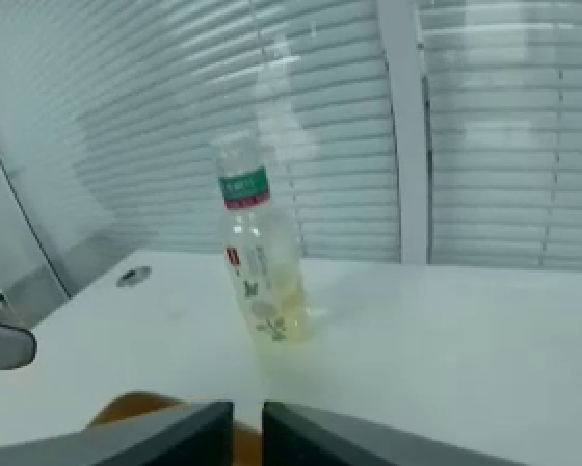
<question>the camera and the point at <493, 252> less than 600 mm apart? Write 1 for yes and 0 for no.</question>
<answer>1</answer>
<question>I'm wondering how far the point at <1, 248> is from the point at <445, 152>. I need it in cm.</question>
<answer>146.1 cm</answer>
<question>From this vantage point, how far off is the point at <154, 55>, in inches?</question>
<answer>16.6 in</answer>
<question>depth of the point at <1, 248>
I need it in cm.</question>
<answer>94.9 cm</answer>
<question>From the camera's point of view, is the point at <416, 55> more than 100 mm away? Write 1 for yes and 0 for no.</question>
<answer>1</answer>
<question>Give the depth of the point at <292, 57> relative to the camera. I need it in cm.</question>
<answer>36.7 cm</answer>
